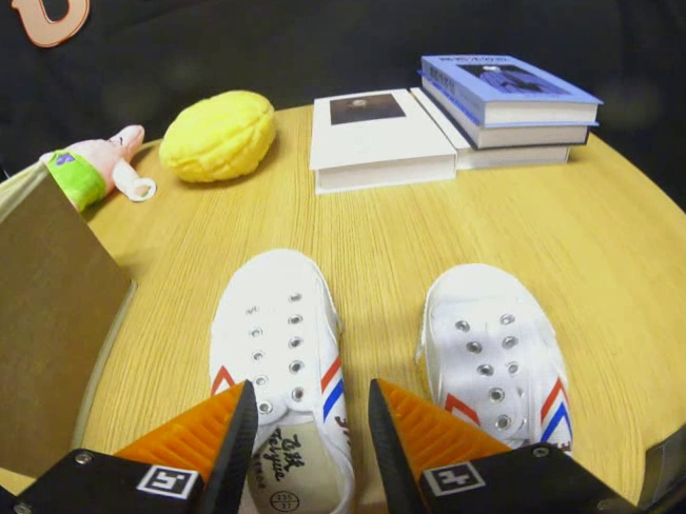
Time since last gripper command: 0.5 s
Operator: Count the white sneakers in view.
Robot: Two
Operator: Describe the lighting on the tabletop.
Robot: Bright, with a dark background behind it
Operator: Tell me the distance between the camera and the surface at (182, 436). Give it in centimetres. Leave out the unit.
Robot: 9.4
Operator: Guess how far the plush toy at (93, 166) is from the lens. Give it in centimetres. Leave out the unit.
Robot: 40.8
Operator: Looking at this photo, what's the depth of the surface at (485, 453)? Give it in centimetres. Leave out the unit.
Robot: 8.5
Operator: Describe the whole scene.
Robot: A pair of white shoes with red and blue stripes sits on a light wood-grain tabletop, with a gripper with orange fingers in front of them. Behind the shoes are several books, a yellow plush object and a pink and green soft toy. A brown box-like object stands at the left, and the background is dark.
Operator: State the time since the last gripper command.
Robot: 0.5 s
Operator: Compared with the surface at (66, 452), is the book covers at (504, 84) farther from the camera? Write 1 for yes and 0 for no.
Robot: 1
